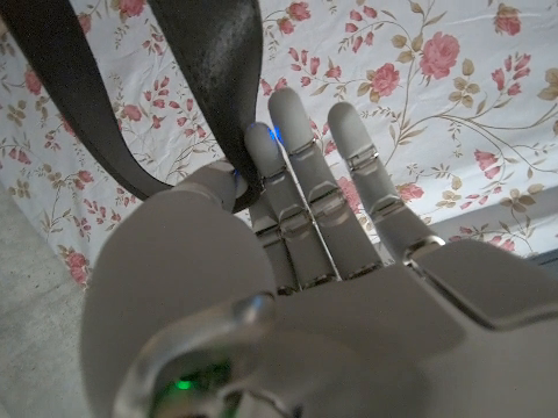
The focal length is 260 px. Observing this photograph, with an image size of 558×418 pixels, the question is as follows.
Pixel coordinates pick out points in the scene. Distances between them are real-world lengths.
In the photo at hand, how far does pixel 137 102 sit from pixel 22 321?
62.7cm

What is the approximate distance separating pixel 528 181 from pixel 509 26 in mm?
239

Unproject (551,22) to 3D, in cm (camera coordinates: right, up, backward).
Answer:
(41.9, 26.3, -42.9)

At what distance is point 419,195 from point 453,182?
0.06m

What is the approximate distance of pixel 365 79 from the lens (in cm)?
48.2

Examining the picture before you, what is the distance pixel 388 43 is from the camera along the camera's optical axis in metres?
0.47

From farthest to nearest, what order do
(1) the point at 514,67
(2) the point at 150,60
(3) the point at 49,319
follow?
(3) the point at 49,319, (2) the point at 150,60, (1) the point at 514,67

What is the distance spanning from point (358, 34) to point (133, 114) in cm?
48.1

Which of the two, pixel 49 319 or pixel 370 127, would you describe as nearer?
pixel 370 127

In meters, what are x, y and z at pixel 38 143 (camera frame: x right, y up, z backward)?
(-0.598, 0.149, -0.618)

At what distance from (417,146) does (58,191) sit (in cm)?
84.0

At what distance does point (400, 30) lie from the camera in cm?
46.0

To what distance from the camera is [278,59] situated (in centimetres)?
49.8

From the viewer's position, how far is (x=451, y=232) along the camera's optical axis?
51.0 cm

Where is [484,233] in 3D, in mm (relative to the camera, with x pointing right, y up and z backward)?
(377, -44, -492)

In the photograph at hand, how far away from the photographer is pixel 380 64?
1.554 ft

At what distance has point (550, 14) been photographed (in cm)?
42.8

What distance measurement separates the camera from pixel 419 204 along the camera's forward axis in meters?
0.50

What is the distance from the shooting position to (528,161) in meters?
0.46

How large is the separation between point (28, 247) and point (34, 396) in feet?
1.23

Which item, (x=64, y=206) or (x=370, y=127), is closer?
(x=370, y=127)

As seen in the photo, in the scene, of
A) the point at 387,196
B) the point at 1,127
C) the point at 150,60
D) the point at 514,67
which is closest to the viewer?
the point at 387,196

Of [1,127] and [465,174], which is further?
[1,127]
